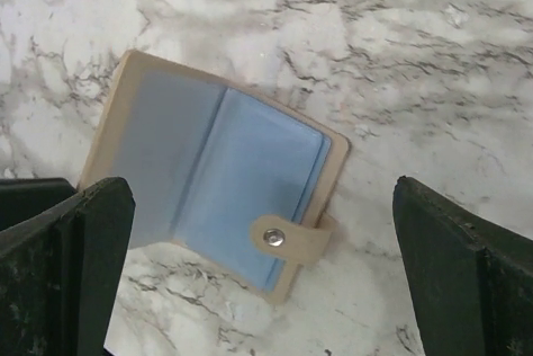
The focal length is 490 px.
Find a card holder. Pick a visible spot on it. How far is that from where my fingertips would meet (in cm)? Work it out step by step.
Where the fingertips would meet: pixel (259, 189), depth: about 14.9 cm
Card holder: pixel (229, 163), depth: about 28.1 cm
Ahead = object depth - fingertip depth = 28.1 - 14.9 = 13.2 cm
Right of the fingertips: about -2.2 cm
Down from the fingertips: about 0.2 cm
Distance = sqrt(ahead^2 + right^2 + down^2) = sqrt(13.2^2 + (-2.2)^2 + 0.2^2) = 13.4 cm
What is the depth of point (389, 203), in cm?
23.7
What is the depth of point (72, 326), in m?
0.107
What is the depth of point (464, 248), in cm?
9.2
